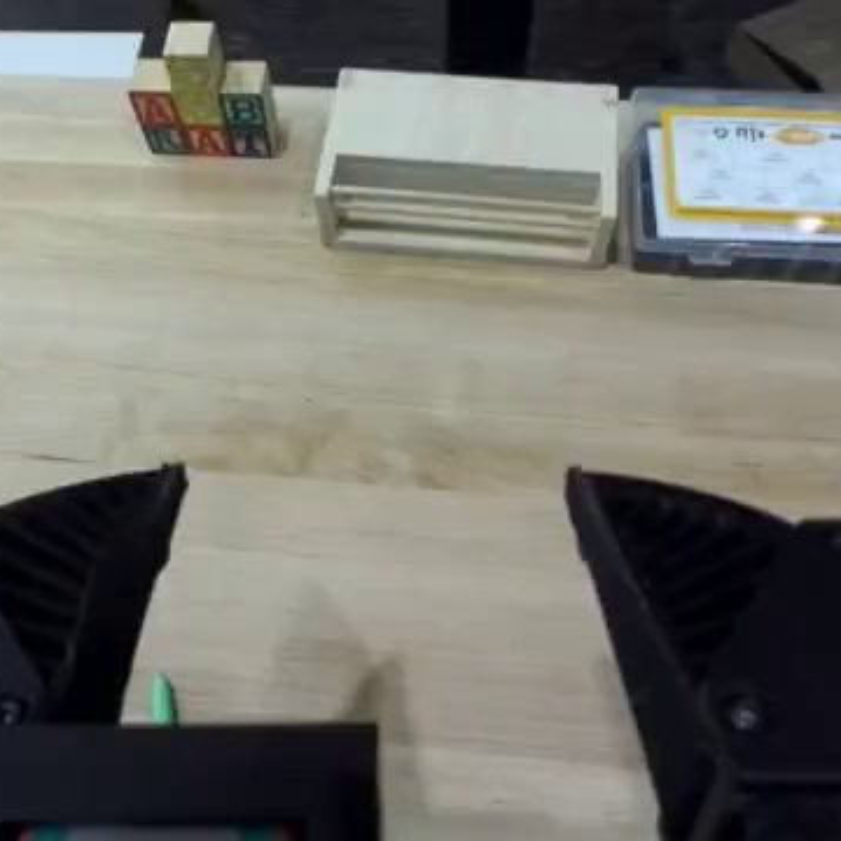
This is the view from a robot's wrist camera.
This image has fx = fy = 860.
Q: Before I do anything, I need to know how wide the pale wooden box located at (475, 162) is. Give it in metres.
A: I'd put it at 0.120 m.
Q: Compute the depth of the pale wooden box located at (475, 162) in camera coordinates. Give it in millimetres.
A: 535 mm from the camera.
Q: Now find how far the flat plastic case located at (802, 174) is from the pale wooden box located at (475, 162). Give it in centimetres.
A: 20.6 cm
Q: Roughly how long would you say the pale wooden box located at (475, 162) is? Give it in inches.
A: 7.2 in.
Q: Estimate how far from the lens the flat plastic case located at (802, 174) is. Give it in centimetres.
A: The depth is 53.6 cm.
